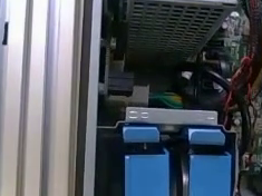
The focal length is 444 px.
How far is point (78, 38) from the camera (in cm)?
37.0
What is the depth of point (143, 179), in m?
0.204
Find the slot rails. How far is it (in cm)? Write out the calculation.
Location: (171, 117)
Edge pixels: (125, 115), (217, 119)
Apparent size = sqrt((217 - 125)^2 + (119 - 115)^2) = 92 px
Real size ≈ 4.3 cm
Distance = focal length * real size / apparent size = 444 * 4.3 / 92 = 20.8 cm
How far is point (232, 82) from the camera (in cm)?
27.5
